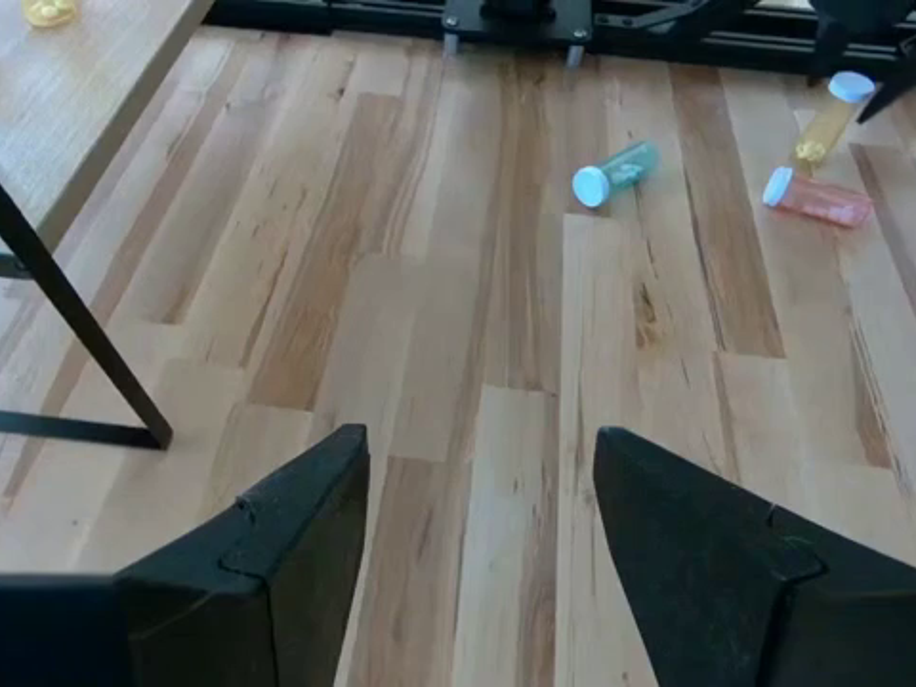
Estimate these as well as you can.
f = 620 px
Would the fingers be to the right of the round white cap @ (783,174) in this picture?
No.
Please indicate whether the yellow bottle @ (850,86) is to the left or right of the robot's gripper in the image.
Right.
